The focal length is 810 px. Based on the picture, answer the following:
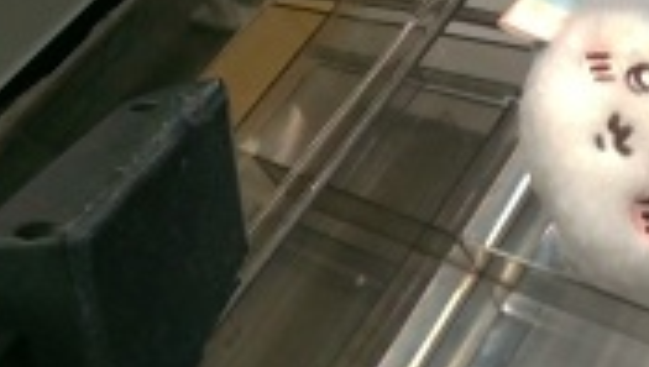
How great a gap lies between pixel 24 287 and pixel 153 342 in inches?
0.64

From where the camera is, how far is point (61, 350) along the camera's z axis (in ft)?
0.256

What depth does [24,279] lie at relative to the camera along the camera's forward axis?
0.249 feet

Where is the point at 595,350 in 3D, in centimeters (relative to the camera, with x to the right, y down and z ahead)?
(8.1, 5.0, 23.0)

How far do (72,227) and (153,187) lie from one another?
14 millimetres

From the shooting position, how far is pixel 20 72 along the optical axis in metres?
1.639

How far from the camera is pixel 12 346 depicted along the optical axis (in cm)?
7.7

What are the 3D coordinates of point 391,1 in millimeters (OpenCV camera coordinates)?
(22, -57, 251)

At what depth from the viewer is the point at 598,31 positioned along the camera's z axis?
0.160m

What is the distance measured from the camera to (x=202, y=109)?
0.334 ft

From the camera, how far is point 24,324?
0.078 metres

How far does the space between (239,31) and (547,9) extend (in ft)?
0.505

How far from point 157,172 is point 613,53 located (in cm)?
10.5

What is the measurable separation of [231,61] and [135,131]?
215 mm

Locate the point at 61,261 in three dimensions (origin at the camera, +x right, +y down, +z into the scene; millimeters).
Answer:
(-22, 7, 75)

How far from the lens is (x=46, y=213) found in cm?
8.0

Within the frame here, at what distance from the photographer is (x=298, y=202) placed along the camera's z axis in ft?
0.586
